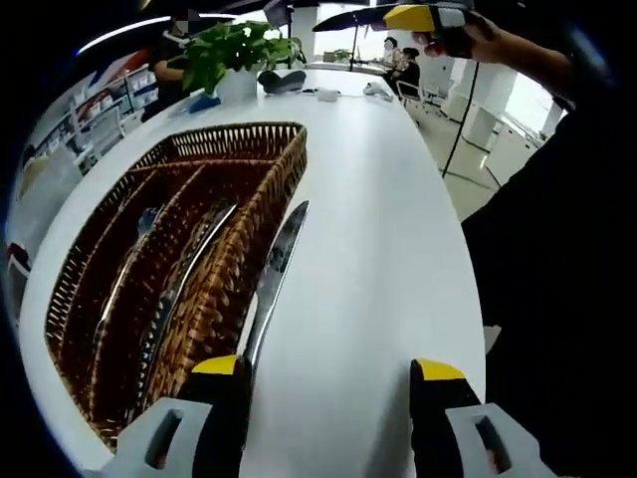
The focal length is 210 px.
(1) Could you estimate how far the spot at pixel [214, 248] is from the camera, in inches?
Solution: I'd say 6.3 inches.
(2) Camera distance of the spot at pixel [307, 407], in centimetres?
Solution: Depth: 10.7 centimetres.
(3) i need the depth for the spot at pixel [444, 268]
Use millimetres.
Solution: The camera is 174 millimetres from the spot at pixel [444, 268].
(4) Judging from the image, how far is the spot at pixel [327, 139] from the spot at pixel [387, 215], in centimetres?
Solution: That's roughly 18.3 centimetres.
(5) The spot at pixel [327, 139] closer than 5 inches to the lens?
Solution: no
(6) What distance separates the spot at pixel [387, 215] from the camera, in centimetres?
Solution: Somewhere near 20.5 centimetres.
